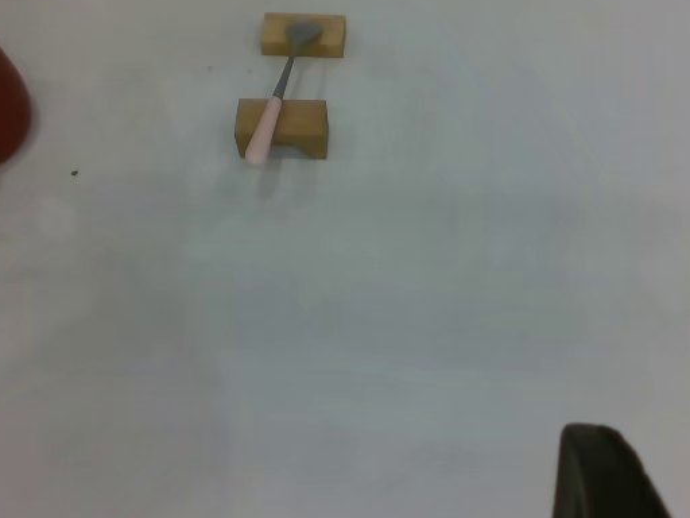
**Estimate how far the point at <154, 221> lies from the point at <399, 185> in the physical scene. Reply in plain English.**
The point at <399, 185> and the point at <154, 221> are 16.8cm apart.

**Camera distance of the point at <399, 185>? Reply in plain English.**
The point at <399, 185> has a depth from the camera of 56.5cm.

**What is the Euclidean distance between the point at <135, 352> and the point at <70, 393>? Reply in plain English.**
The actual distance between the point at <135, 352> and the point at <70, 393> is close to 4.4cm.

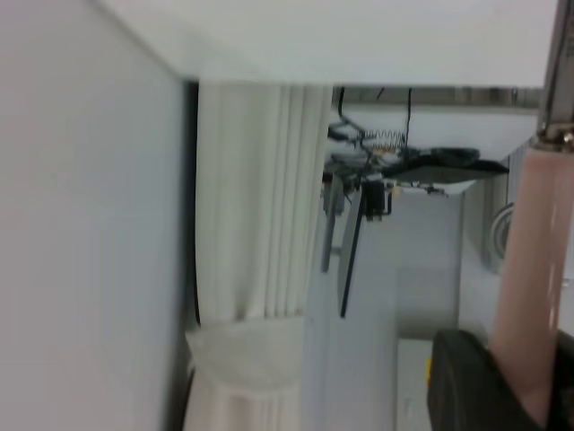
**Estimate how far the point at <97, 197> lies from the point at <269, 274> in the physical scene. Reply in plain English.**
The point at <269, 274> and the point at <97, 197> are 28.0cm apart.

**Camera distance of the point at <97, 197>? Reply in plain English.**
The point at <97, 197> has a depth from the camera of 53.8cm.

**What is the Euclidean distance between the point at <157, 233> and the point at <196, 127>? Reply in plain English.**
The actual distance between the point at <157, 233> and the point at <196, 127> is close to 18.0cm.

